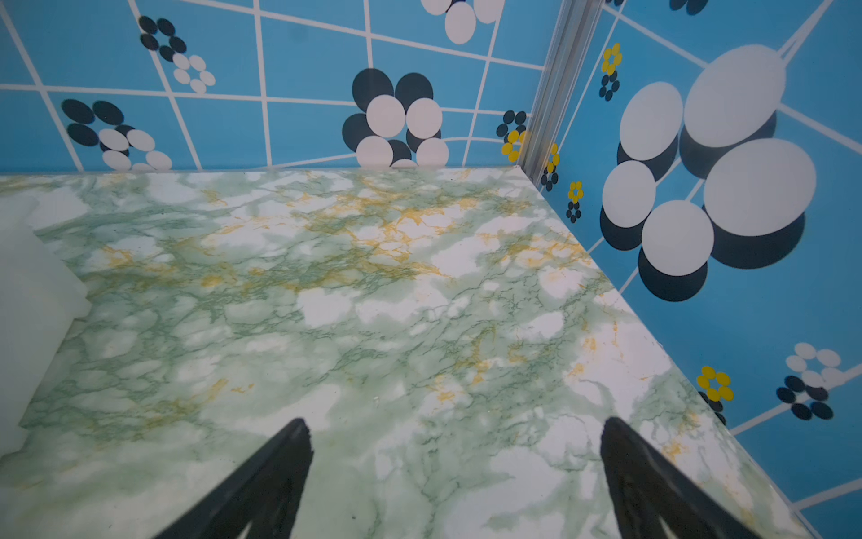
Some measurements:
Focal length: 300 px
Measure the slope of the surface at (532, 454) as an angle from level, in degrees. 0°
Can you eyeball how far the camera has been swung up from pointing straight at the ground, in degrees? 44°
